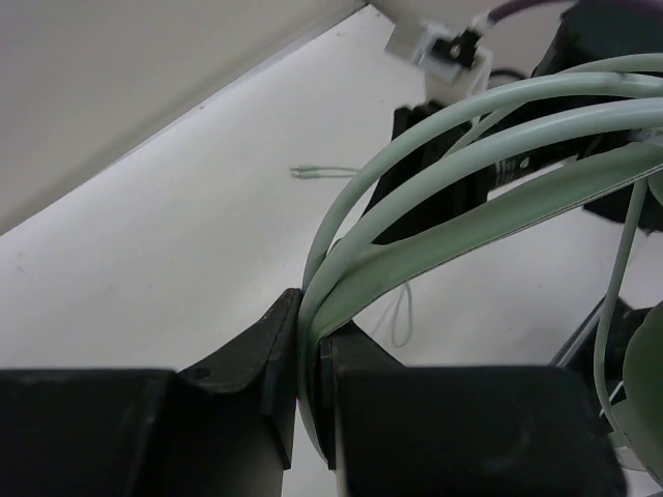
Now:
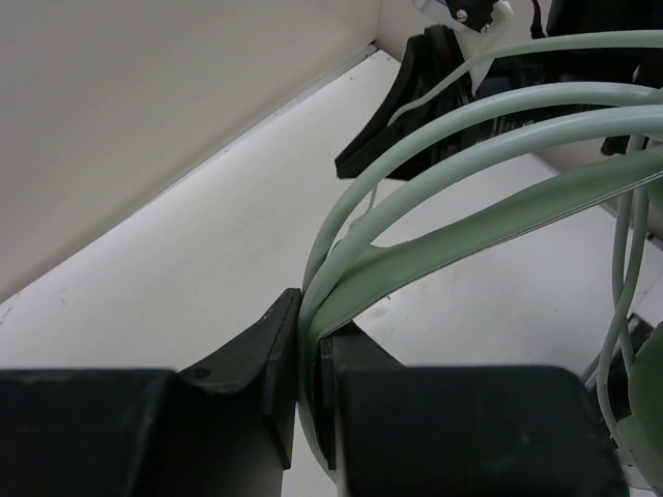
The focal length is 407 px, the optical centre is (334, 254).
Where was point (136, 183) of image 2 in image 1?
[101, 139]
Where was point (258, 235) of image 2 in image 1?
[238, 201]
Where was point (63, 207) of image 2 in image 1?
[16, 163]
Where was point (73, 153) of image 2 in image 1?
[25, 101]
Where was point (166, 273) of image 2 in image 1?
[137, 240]
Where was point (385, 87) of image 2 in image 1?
[375, 46]
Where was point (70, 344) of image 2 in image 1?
[30, 316]
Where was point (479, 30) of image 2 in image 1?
moved
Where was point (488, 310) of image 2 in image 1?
[473, 285]
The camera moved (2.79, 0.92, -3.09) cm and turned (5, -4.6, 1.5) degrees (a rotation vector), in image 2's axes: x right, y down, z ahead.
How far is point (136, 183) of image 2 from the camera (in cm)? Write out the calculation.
In image 1: (101, 139)
Lens distortion: small
With the camera's turn undone = (101, 139) rotated by (-5, 4.6, -1.5) degrees = (144, 186)
Parallax in x = 144 - 136 = 8 px, too small to triangulate
Depth by eye ~ 69.5 cm
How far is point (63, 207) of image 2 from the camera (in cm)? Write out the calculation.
In image 1: (16, 163)
Lens distortion: small
With the camera's turn undone = (16, 163) rotated by (-5, 4.6, -1.5) degrees = (68, 211)
Parallax in x = 68 - 63 = 5 px, too small to triangulate
Depth by eye ~ 62.0 cm
